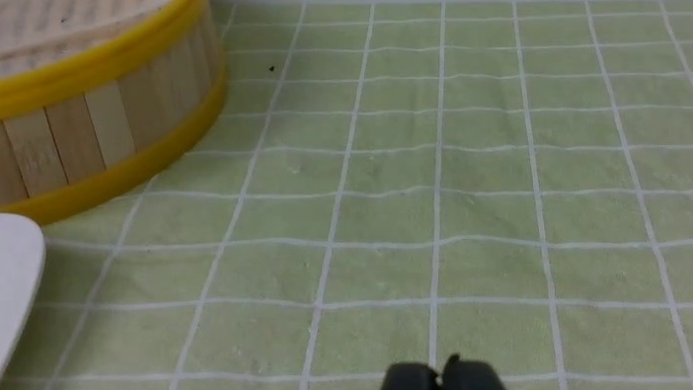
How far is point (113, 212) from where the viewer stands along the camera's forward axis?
43.2cm

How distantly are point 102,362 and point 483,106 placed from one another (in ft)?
0.807

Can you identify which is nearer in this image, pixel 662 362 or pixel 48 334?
pixel 662 362

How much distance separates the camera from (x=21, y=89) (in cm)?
39.6

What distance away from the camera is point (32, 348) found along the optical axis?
360 mm

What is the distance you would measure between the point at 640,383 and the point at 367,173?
177 millimetres

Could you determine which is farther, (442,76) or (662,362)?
(442,76)

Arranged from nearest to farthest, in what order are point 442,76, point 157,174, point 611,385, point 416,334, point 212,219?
point 611,385, point 416,334, point 212,219, point 157,174, point 442,76

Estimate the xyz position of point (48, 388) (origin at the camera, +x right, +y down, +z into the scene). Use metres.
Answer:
(-0.109, 0.072, 0.341)

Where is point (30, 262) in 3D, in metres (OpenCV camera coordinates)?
(-0.125, 0.027, 0.367)

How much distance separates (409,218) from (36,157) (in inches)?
6.64

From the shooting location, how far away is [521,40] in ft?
1.813

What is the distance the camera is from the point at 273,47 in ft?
1.865

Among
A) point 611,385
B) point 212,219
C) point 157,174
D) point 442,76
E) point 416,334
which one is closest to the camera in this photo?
point 611,385

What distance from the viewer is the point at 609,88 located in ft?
1.627

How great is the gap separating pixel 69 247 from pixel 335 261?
0.397ft

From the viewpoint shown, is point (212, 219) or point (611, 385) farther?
point (212, 219)

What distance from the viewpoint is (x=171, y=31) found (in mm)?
446

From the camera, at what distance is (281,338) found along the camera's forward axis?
0.352 meters

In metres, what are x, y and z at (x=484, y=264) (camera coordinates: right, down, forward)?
(0.059, 0.029, 0.378)

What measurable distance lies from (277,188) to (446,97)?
0.396ft

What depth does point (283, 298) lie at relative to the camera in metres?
0.371

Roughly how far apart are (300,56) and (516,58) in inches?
5.21
